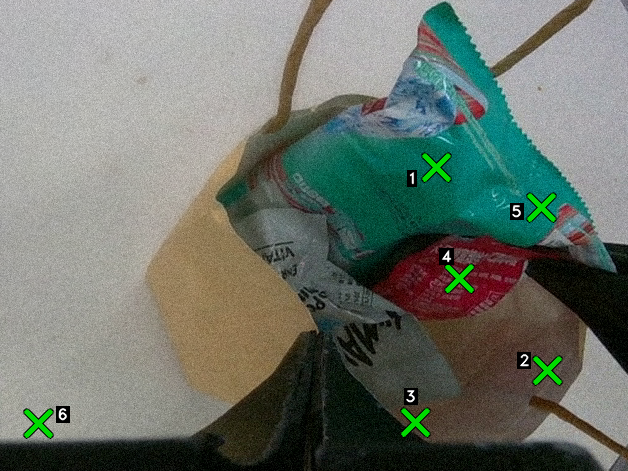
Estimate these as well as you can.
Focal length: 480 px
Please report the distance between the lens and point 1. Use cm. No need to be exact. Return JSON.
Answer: {"value_cm": 14}
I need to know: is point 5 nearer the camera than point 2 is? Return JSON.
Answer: {"value": true}
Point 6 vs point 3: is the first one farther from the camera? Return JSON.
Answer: {"value": true}
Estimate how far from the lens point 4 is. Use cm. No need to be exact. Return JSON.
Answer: {"value_cm": 19}
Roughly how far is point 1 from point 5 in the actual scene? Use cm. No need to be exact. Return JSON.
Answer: {"value_cm": 4}
